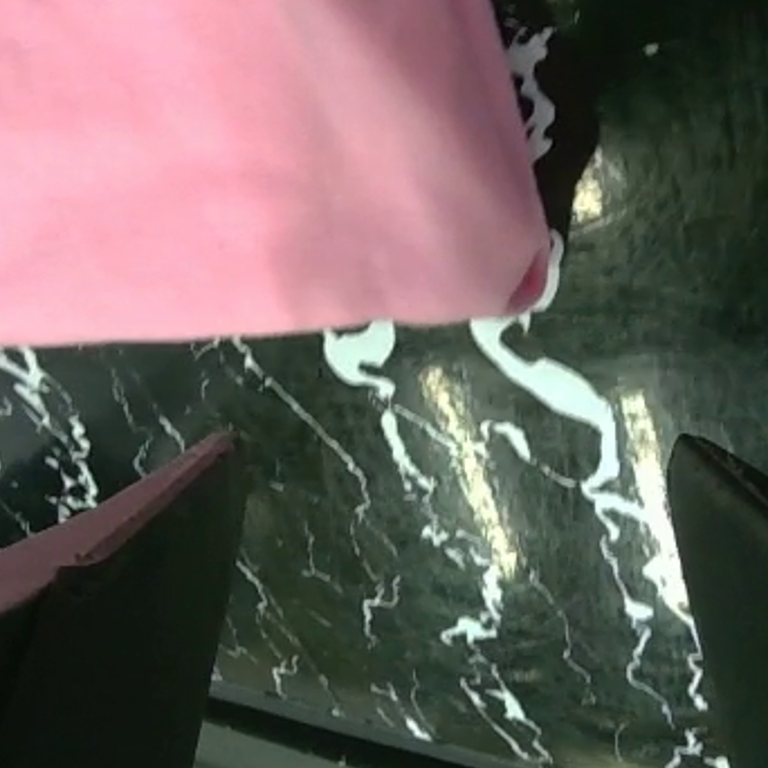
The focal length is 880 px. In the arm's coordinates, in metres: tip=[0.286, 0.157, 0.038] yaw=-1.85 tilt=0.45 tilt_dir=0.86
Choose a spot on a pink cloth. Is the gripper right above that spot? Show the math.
Pink cloth: at (104, 64)
Spot straight below the gripper: (521, 346)
Error right in the image ≈ -0.072 m
Error up in the image ≈ 0.051 m
Image right, in the arm's axes = (cos(yaw), sin(yaw)) = (cos(-1.85), sin(-1.85)) = (-0.276, -0.961)
Image up, in the arm's axes = (-sin(yaw), cos(yaw)) = (0.961, -0.276)
Move = error right * image right + error up * image up = -0.072 * (-0.276, -0.961) + 0.051 * (0.961, -0.276) = (0.069, 0.055) m
Target = tip + move = (0.286, 0.157) + (0.069, 0.055) = (0.355, 0.212) m
Length of the move = sqrt(0.069^2 + 0.055^2) = 0.088 m
Lined up (within 0.02 m)? 0.088 >= 0.02, so no
